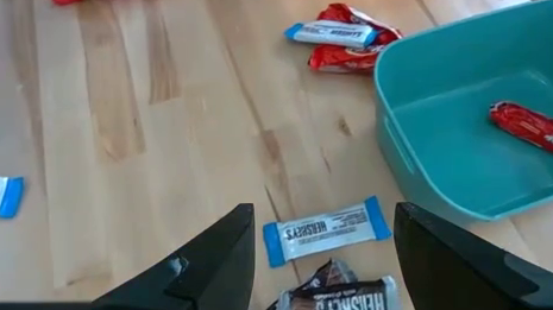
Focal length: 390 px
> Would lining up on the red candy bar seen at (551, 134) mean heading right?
yep
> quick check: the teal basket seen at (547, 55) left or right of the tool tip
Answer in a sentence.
Relative to my fingers, the teal basket is on my right.
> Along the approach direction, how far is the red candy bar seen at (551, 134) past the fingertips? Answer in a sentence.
Projected onto the approach axis, the distance from the fingertips to the red candy bar seen at (551, 134) comes to 8.2 inches.
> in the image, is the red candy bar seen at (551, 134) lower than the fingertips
Nope.
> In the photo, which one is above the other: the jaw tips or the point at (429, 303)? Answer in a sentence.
The jaw tips appear above the point at (429, 303) in the photo.
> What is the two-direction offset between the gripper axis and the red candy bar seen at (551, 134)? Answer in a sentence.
Aligning the claw with the red candy bar seen at (551, 134) in gripper coordinates takes 7.8 inches to the right and 1.5 inches down.
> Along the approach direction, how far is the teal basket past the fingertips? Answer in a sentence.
The fingertips would draw even with the teal basket after a forward move of 10.2 inches.
